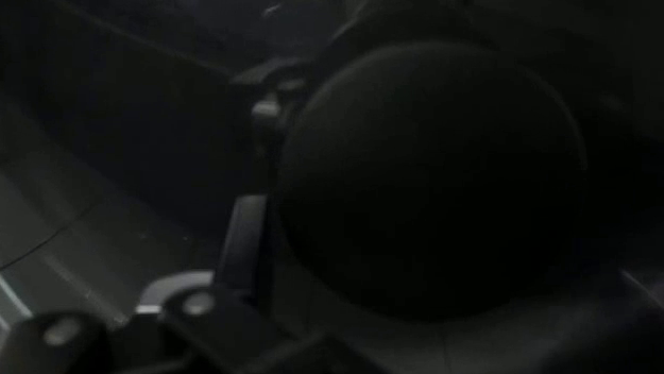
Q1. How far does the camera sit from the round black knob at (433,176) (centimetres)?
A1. About 14.5 centimetres

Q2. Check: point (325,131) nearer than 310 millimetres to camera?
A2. Yes

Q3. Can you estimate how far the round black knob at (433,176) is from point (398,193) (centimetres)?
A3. About 0.7 centimetres

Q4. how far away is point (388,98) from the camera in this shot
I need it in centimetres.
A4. About 14.4 centimetres

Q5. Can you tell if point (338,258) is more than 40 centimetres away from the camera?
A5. No

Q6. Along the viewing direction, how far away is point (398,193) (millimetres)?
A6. About 146 millimetres

